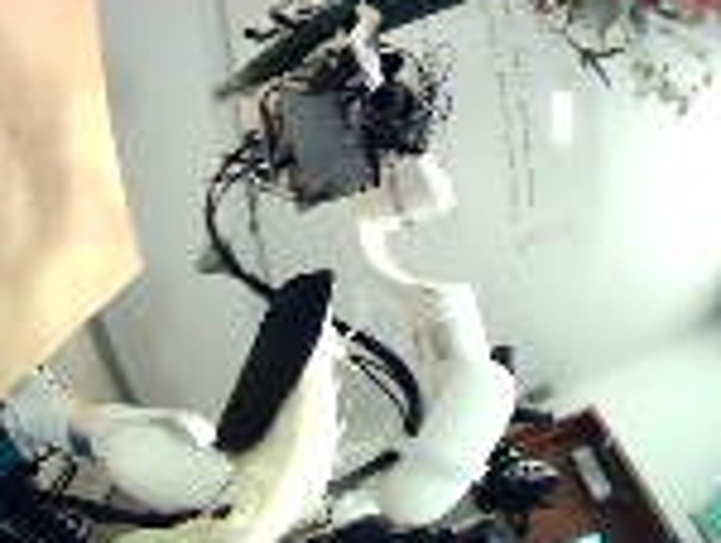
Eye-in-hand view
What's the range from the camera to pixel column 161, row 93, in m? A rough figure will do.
Approximately 0.95 m
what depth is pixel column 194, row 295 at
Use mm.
Approximately 1322 mm
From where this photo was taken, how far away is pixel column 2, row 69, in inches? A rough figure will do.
Approximately 12 in
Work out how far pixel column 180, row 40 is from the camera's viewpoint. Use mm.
Approximately 873 mm
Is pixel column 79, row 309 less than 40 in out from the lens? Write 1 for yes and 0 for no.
1
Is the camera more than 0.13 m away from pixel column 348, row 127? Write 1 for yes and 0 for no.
1
